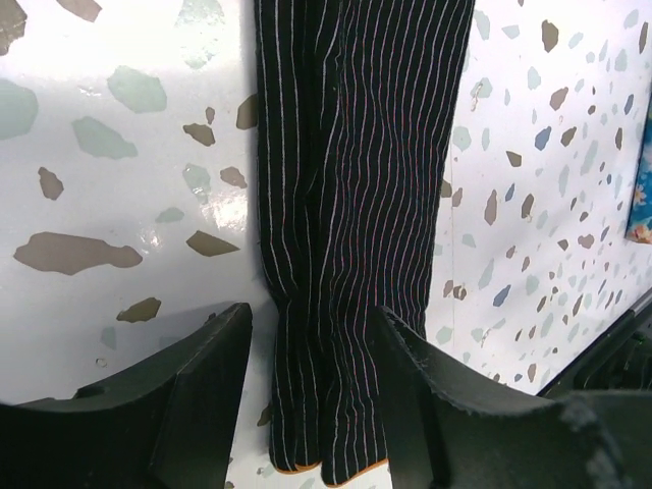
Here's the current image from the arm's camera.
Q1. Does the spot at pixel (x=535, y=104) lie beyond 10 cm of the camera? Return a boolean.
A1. True

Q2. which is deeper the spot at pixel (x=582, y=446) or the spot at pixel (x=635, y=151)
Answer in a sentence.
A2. The spot at pixel (x=635, y=151) lies farther out.

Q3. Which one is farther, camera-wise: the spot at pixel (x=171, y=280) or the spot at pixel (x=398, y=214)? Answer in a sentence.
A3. It would be the spot at pixel (x=398, y=214).

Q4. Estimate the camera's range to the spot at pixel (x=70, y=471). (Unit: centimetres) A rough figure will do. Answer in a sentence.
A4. It's roughly 5 cm from the lens.

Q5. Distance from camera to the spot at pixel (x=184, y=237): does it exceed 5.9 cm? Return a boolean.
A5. True

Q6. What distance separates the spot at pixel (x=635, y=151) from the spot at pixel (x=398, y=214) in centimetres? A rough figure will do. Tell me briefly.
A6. About 28 cm apart.

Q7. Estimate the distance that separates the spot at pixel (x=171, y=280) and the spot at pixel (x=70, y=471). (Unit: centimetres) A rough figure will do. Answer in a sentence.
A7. That's roughly 9 cm.

